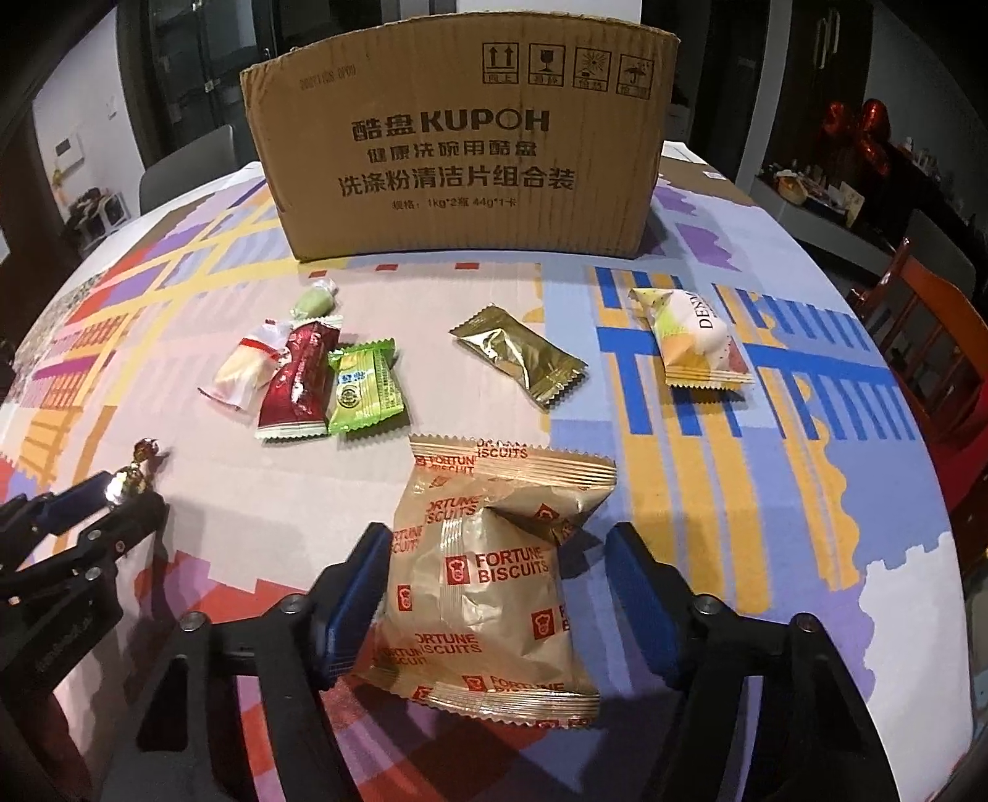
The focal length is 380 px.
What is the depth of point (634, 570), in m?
0.088
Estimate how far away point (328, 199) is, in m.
0.184
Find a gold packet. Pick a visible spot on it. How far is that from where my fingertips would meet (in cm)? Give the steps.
Where the fingertips would meet: at (502, 529), depth ≈ 12.9 cm
Gold packet: at (543, 369), depth ≈ 15.4 cm
Forward = object depth - fingertip depth = 15.4 - 12.9 = 2.5 cm
Right of the fingertips ≈ 1.7 cm
Down from the fingertips ≈ -5.9 cm
Distance = √(forward² + right² + down²) = √(2.5² + 1.7² + (-5.9)²) = 6.6 cm
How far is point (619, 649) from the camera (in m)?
0.101
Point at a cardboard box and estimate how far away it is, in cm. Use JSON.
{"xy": [457, 129], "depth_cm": 15.0}
